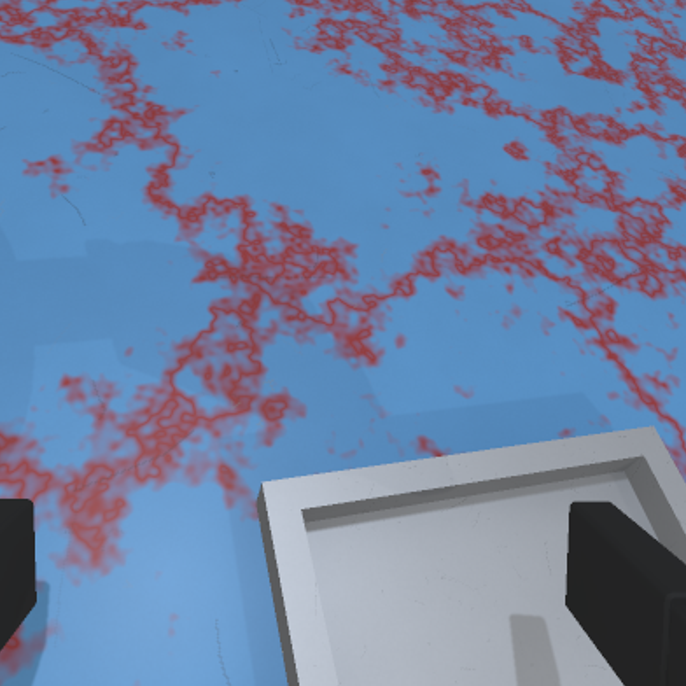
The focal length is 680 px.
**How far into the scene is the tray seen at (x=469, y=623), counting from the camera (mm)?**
159 millimeters

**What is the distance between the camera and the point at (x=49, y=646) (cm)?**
14.0 centimeters

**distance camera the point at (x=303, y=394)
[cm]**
18.6 centimeters

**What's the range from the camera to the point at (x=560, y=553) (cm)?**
17.3 centimeters

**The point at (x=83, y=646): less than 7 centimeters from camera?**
no

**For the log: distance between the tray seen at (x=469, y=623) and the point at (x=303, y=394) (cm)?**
6.9 centimeters

